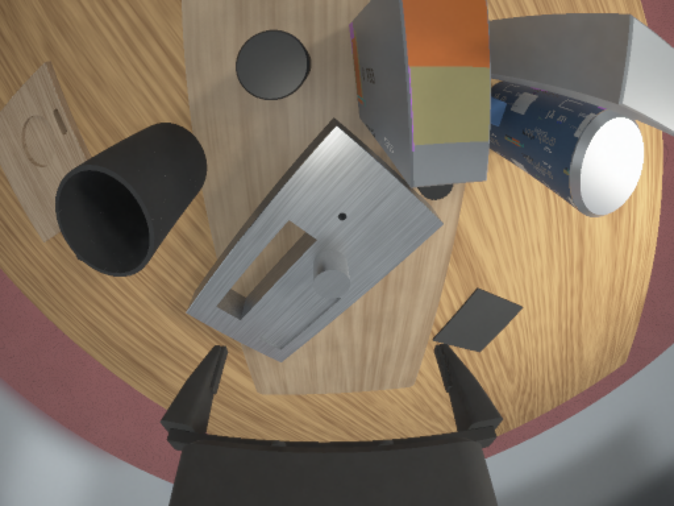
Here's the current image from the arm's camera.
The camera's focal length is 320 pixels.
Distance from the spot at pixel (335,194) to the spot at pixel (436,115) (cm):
13.6
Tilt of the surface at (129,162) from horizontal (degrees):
90
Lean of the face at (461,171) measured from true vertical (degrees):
90
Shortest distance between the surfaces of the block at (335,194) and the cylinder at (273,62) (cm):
3.5
